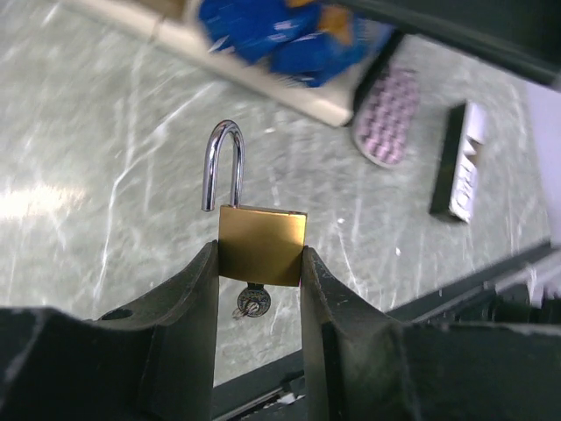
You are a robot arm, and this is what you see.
Query: Along the viewing direction, how far away is the surface at (88, 135)?
Result: 0.309 m
Query: Along the viewing direction, how far away is the surface at (73, 209)?
Result: 0.299 m
Query: Along the viewing direction, how far away is the surface at (510, 174)?
Result: 0.627 m
Query: Along the viewing direction, how far away is the surface at (289, 226)?
Result: 0.137 m
